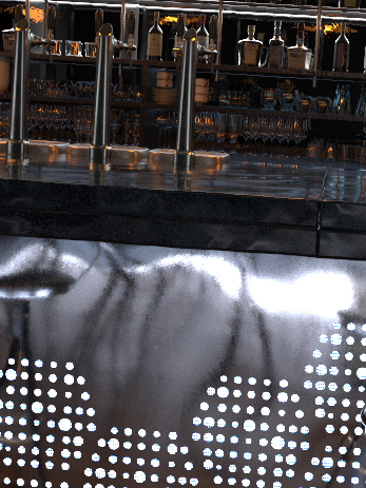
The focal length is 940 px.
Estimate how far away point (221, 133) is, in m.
5.402
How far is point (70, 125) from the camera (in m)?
5.634
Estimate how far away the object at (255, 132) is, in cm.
548.5
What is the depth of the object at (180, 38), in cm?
555.9
